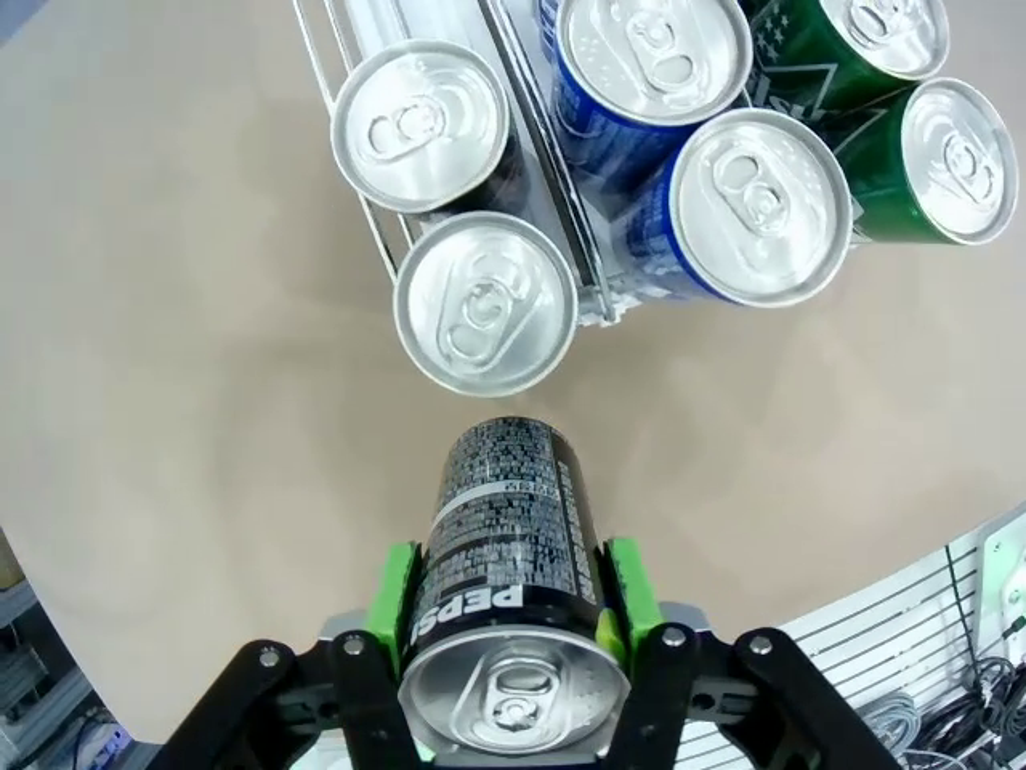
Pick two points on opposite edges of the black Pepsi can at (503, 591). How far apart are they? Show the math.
Physical size ≈ 4.1 cm
Edge pixels: (417, 591), (603, 591)
Size in pixels = 603 - 417 = 186 px
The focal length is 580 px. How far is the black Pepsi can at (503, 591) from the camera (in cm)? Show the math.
Distance = focal length × physical size / size in pixels = 580 × 4.1 / 186 = 12.8 cm
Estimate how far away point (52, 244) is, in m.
0.289
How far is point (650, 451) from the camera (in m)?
0.298
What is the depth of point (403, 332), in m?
0.162
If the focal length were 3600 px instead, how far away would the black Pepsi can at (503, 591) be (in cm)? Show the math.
Distance = focal length × physical size / size in pixels = 3600 × 4.1 / 186 = 79.4 cm
